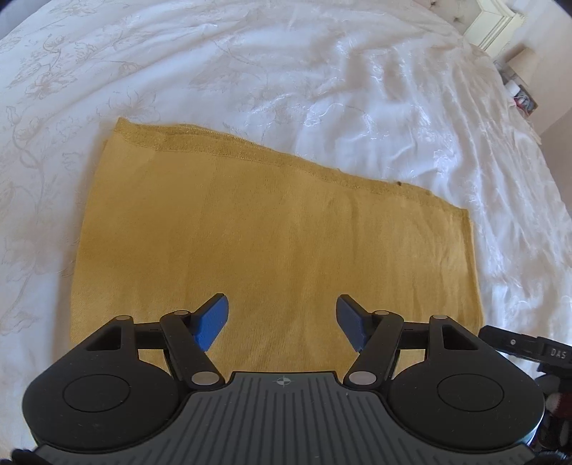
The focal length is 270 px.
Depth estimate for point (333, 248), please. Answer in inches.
8.7 in
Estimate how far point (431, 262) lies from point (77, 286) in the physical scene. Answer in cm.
32.9 cm
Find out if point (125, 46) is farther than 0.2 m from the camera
yes
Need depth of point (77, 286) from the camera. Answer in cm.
15.5 cm
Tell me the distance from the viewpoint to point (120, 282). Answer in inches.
6.6 in
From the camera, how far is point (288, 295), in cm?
19.8 cm
